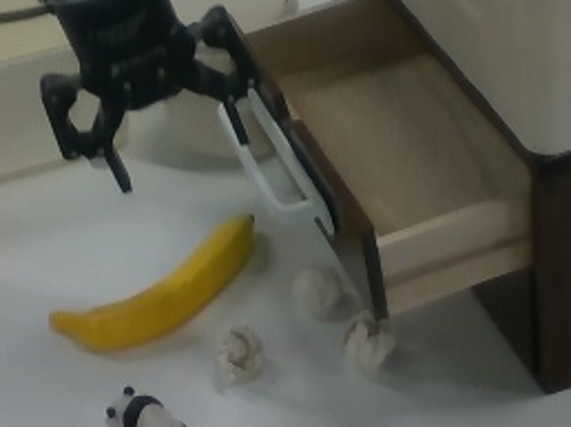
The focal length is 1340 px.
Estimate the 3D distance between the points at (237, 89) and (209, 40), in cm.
4.4
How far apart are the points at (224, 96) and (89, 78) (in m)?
0.10
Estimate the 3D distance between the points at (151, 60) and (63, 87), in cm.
6.4
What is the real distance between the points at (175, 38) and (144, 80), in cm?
3.8
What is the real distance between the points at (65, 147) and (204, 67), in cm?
11.3
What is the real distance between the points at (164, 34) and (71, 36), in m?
0.06
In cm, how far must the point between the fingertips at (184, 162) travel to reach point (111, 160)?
5.7
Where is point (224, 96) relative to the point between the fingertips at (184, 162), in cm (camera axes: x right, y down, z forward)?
3.0, -4.8, -3.5
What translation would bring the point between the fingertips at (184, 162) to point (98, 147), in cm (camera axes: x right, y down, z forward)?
-5.8, -1.2, -3.7
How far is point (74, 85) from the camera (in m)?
0.93
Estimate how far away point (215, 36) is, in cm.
92.3
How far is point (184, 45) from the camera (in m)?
0.92
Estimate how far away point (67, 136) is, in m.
0.94
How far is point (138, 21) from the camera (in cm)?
87.9
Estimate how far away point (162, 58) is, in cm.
92.3
